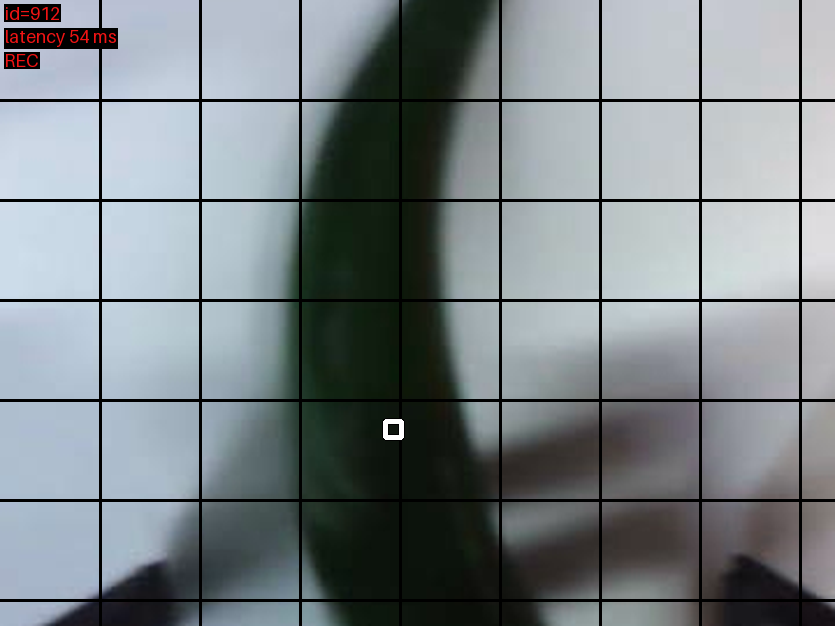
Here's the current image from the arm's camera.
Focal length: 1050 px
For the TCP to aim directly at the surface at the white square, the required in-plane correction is 5 mm to the left and 28 mm up.
